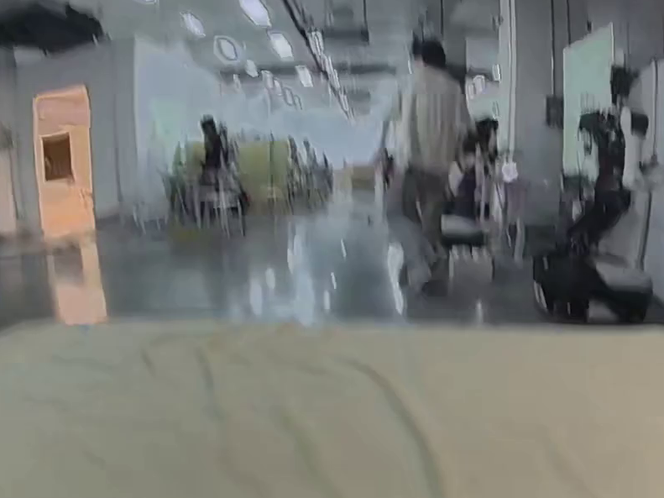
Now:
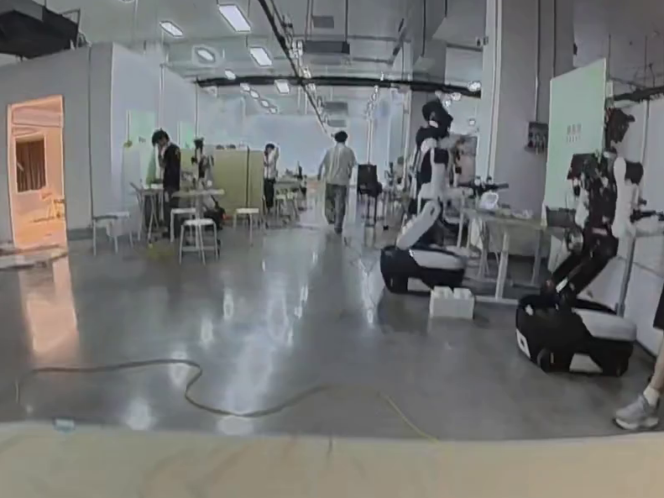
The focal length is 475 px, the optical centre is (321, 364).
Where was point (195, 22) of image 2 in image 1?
[215, 16]
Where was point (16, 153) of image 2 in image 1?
[43, 145]
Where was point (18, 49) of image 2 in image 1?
[42, 44]
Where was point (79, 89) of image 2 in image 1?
[103, 83]
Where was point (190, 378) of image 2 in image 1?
hidden
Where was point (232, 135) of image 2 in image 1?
[257, 128]
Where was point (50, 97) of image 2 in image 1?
[75, 89]
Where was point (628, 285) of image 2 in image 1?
[646, 244]
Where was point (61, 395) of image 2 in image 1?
hidden
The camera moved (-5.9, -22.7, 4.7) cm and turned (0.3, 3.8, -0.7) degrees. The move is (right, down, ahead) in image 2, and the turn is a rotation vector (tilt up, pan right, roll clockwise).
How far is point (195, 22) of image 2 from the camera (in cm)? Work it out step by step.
Same point in image 1: (215, 16)
Lens distortion: too large to triangulate
Depth ≈ 575.4 cm
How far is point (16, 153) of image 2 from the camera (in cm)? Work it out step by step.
Same point in image 1: (43, 145)
Lens distortion: too large to triangulate
Depth ≈ 576.2 cm
